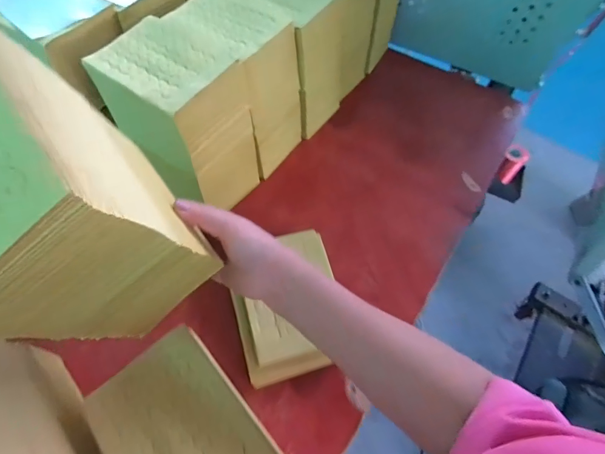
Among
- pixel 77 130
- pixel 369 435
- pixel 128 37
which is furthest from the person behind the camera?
pixel 369 435

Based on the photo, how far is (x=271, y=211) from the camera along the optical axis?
0.626 meters

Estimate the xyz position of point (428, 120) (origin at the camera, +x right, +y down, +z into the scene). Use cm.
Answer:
(23.6, -20.3, 73.0)

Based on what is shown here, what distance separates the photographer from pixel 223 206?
594 millimetres

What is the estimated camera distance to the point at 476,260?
5.171ft

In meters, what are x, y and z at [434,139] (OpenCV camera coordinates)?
(0.240, -0.163, 0.715)

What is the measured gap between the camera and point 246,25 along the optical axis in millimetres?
505

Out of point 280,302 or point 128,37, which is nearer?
point 280,302

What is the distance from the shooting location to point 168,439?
0.364m

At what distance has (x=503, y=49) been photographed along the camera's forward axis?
812 millimetres

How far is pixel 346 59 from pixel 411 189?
0.262 m

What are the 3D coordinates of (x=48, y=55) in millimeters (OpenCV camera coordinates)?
(-330, -222, 465)

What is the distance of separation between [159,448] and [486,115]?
758 mm

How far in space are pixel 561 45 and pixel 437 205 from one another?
45.2 cm

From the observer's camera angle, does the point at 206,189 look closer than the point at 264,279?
No

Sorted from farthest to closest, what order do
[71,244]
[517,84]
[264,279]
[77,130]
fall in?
1. [517,84]
2. [264,279]
3. [77,130]
4. [71,244]

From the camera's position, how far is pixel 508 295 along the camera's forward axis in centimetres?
160.2

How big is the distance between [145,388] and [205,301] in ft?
0.486

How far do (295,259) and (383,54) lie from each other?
655mm

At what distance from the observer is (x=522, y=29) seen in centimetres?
76.5

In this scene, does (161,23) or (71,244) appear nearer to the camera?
(71,244)

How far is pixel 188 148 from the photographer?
45.8cm

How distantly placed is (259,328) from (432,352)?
20.9cm
